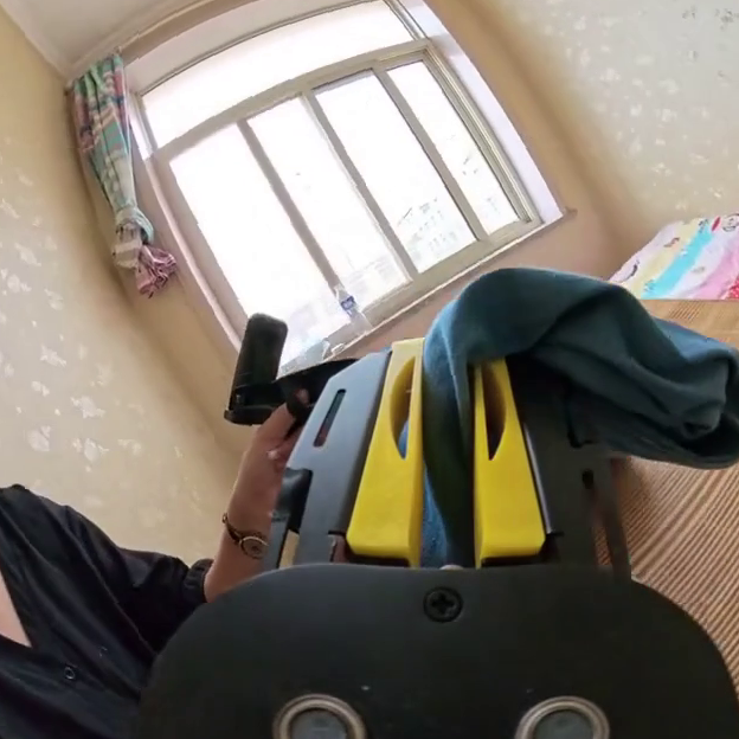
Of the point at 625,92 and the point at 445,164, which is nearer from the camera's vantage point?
the point at 625,92

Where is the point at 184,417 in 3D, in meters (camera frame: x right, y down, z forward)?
(-0.809, 0.210, 1.345)

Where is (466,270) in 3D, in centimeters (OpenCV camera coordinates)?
(45.3, -47.6, 149.3)

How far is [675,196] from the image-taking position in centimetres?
95.7

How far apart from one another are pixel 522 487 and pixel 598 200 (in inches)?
82.26

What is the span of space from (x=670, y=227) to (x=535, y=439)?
1776 mm

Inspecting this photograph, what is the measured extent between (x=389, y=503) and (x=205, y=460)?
58.53 inches

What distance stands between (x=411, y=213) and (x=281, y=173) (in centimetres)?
70.4

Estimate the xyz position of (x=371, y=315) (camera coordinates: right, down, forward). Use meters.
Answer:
(0.005, -0.258, 1.592)

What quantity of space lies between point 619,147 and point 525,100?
24.10 inches

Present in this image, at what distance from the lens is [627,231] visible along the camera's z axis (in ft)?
4.456

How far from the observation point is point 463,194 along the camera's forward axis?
1.583 metres

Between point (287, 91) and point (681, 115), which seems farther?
point (287, 91)

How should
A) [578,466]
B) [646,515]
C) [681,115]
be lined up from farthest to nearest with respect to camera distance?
[681,115] → [646,515] → [578,466]

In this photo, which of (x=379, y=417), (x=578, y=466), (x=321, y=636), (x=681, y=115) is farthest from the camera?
(x=681, y=115)

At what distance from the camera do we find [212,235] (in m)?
1.494

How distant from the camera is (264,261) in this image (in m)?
1.542

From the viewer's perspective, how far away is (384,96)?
4.816 ft

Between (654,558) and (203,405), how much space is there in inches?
63.91

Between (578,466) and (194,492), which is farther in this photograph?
(194,492)

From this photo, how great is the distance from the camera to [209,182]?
1462 millimetres

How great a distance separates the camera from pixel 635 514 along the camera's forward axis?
35.5cm

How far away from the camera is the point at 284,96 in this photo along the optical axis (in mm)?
1418
